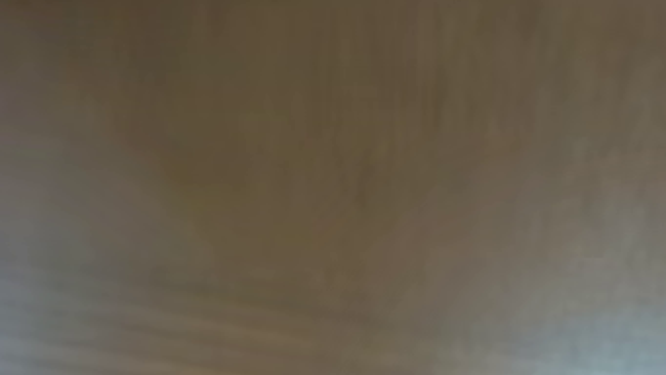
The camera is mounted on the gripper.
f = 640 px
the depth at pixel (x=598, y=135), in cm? 21
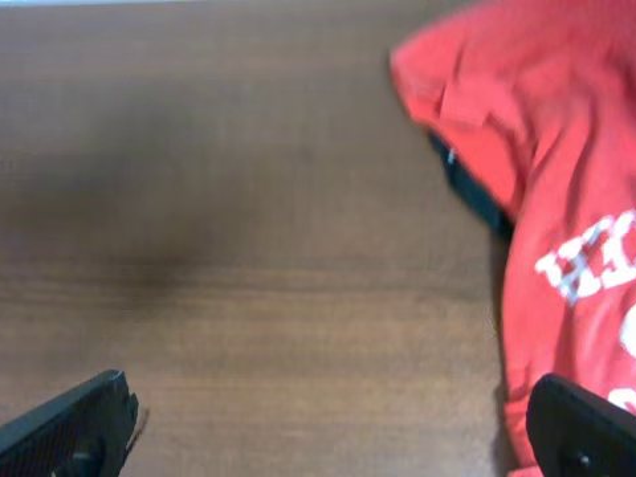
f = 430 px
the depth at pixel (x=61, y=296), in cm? 38
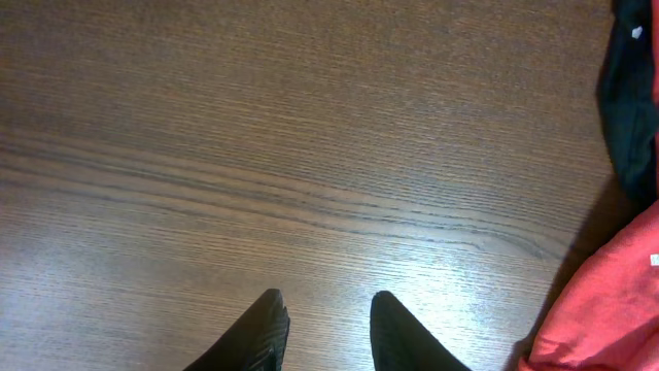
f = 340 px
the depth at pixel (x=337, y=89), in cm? 20
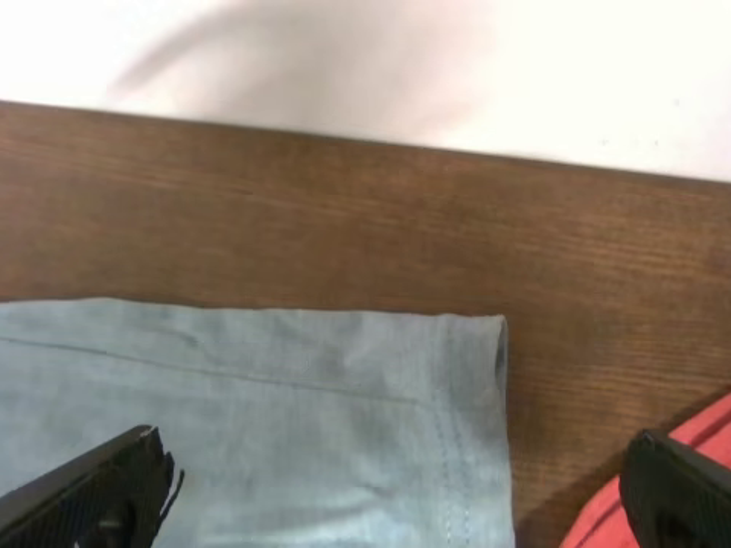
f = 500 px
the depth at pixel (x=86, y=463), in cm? 8
